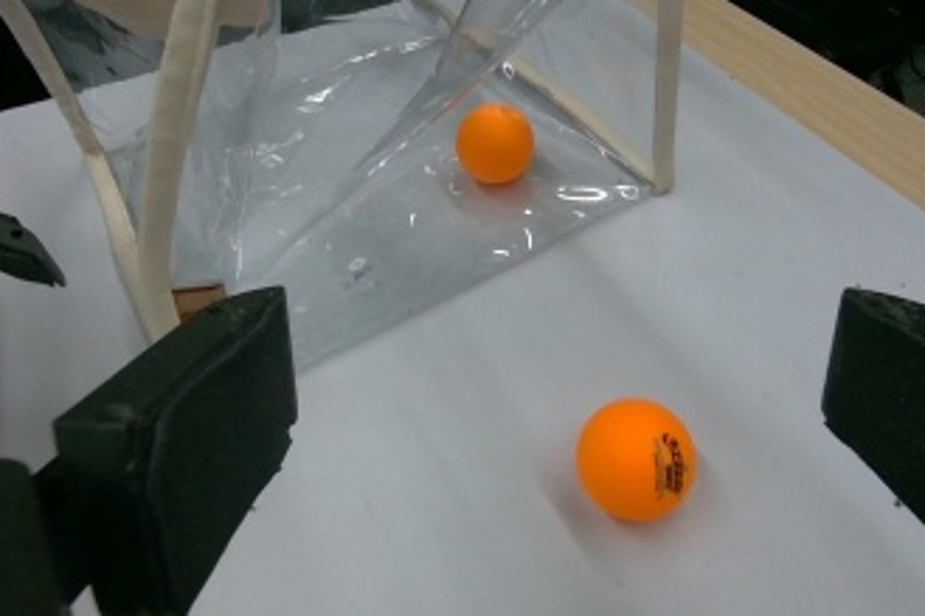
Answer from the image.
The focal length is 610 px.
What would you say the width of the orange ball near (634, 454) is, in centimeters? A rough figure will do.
4
